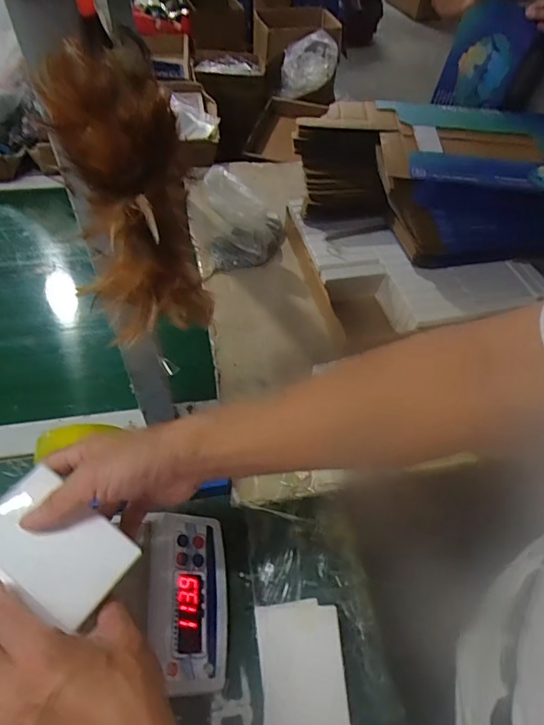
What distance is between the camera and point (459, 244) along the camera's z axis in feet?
2.613

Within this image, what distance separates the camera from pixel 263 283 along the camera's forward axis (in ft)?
2.849

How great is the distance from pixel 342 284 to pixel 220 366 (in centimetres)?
25.9

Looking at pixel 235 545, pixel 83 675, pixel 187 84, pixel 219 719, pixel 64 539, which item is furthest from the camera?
pixel 187 84

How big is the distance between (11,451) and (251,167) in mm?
827

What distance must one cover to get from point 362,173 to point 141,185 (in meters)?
0.633

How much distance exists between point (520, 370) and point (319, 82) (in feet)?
6.844

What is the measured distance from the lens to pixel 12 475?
62.0 centimetres

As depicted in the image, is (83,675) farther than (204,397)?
No

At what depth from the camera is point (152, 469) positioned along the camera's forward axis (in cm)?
34.7

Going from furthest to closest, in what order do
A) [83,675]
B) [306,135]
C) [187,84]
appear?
[187,84] → [306,135] → [83,675]

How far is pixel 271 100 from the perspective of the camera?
1.943 m

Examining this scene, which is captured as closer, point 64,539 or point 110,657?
point 110,657

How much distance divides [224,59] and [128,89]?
2.115 m

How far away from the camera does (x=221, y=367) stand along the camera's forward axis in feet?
2.423

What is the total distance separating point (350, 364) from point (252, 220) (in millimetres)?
622

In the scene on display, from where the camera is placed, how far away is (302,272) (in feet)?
2.886

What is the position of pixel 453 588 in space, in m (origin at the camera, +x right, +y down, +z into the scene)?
(0.219, 0.273, 0.562)

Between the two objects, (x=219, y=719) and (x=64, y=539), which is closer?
(x=64, y=539)

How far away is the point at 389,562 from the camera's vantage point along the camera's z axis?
22.77 inches

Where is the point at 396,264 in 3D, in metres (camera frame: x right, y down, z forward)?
(0.216, -0.170, 0.808)

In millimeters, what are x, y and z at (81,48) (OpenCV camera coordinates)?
(-110, -181, 267)

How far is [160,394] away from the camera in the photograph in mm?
590
